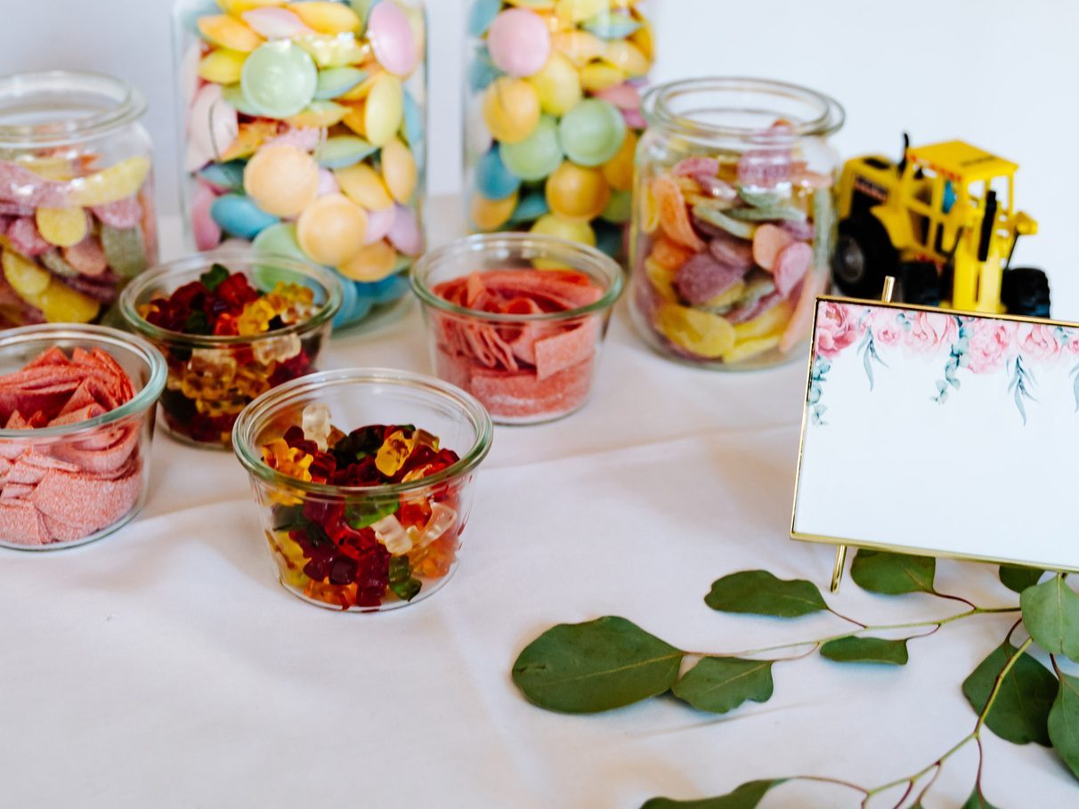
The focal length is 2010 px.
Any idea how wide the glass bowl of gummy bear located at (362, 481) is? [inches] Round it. 4 inches
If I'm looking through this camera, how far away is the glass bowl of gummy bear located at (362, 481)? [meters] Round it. 0.81 meters
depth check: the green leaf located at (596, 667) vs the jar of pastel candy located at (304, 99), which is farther The jar of pastel candy
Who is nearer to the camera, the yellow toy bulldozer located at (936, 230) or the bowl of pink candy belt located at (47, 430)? The bowl of pink candy belt
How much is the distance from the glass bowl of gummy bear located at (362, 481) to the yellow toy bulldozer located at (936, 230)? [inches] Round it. 15 inches
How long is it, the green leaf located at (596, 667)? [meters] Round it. 0.07 meters
